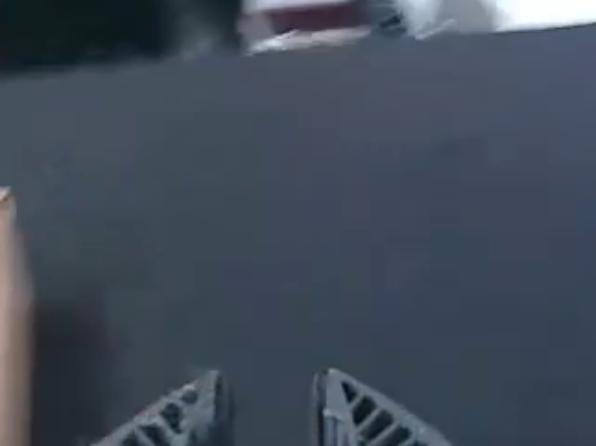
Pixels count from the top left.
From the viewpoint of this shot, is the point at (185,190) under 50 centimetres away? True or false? true
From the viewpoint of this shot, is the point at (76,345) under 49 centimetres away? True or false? true
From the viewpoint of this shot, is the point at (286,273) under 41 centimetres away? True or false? true
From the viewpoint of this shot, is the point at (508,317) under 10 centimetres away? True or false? false
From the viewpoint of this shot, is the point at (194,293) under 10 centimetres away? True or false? false
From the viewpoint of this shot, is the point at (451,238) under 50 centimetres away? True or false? true
